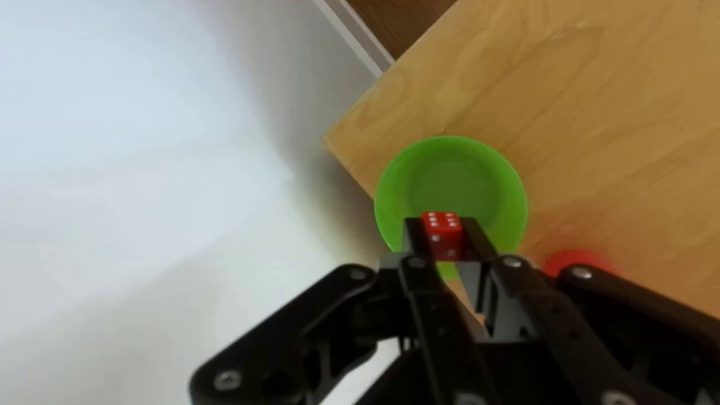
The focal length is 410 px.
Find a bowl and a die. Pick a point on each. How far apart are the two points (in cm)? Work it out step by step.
Bowl: at (453, 180), depth ≈ 36.2 cm
Die: at (444, 228), depth ≈ 15.6 cm
Gap in the image plane ≈ 5.7 cm
Depth gap = 36.2 − 15.6 = 20.6 cm
Total distance = √(gap in the image plane² + depth gap²) = √(5.7² + 20.6²) = 21.4 cm
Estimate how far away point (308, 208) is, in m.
0.409
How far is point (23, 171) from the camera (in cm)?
23.6
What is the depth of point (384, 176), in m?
0.333
